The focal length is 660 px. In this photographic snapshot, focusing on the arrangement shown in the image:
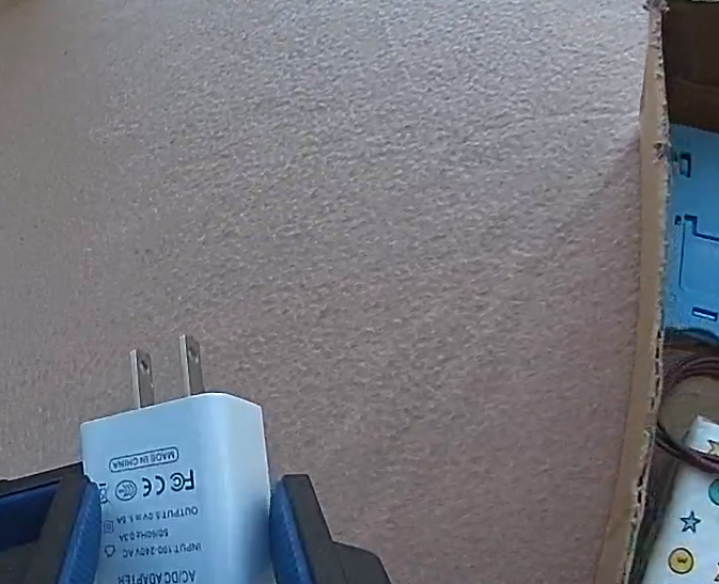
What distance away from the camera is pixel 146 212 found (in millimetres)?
272

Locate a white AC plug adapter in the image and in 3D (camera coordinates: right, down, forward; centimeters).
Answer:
(180,514), at (-3.1, 4.0, 11.0)

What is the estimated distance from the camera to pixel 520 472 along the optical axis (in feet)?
0.644

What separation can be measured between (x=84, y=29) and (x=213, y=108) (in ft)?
0.427

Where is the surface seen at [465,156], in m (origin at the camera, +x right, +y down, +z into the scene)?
(0.042, -0.051, 0.248)

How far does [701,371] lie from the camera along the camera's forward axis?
0.622 feet

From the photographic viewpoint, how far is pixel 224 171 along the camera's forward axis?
0.889ft

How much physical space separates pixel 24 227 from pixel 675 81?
0.289 m

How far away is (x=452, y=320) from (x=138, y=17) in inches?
9.85

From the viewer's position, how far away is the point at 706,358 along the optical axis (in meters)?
0.189

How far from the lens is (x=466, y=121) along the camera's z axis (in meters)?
0.254

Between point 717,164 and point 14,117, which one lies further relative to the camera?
point 14,117

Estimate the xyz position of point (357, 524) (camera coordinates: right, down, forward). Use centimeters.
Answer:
(0.2, 7.3, 20.0)

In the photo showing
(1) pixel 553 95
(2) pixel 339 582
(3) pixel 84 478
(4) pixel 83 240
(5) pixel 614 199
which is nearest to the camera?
(2) pixel 339 582

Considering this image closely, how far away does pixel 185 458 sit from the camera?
0.113 metres

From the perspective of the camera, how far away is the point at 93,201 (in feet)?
0.926

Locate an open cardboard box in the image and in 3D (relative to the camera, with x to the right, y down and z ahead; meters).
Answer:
[655,247], at (0.077, -0.012, 0.158)

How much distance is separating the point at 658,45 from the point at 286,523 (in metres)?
0.163

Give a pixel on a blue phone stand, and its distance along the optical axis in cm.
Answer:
(714, 247), 19.6 cm

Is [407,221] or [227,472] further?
[407,221]
